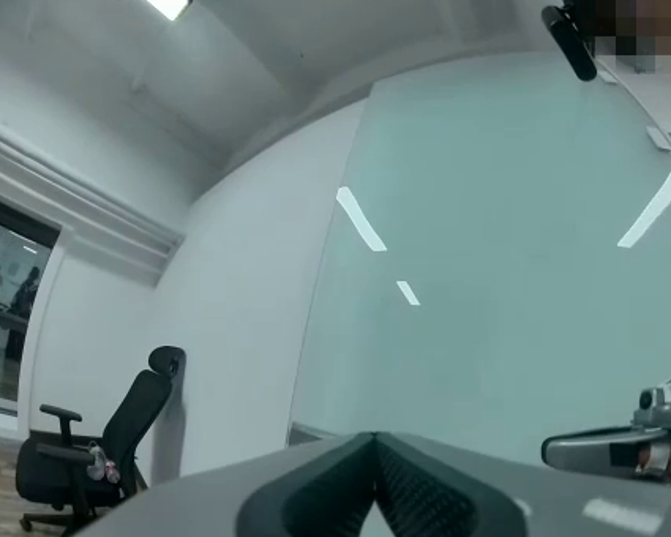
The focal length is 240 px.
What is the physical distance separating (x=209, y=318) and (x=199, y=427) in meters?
0.504

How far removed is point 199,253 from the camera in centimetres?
157.6

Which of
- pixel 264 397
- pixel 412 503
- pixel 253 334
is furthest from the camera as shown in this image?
pixel 253 334

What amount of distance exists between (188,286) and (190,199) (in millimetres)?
1403

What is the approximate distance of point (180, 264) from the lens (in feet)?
5.911

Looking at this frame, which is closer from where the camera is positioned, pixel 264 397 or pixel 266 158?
pixel 264 397

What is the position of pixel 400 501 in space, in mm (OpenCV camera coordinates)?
(22, 90, 62)

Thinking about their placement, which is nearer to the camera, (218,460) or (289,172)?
(218,460)

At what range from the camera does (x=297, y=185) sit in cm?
113.2

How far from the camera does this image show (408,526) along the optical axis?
5.5 cm

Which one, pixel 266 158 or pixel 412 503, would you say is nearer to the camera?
pixel 412 503

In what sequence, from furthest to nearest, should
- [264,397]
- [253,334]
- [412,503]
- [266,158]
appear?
[266,158]
[253,334]
[264,397]
[412,503]

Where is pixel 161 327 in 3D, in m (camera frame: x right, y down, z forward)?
(-1.281, 0.371, 1.556)

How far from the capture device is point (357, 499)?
0.069m

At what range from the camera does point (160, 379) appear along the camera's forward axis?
3.369 feet

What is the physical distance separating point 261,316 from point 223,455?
544 mm

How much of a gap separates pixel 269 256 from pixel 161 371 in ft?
2.838

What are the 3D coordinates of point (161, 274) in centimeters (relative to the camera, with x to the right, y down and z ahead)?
(-167.6, -1.0, 213.0)

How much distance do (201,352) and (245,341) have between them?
1.225 ft

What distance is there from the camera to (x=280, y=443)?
0.572 metres

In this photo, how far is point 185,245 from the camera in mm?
1923

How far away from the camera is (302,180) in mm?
1129

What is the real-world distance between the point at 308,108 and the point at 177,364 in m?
2.193
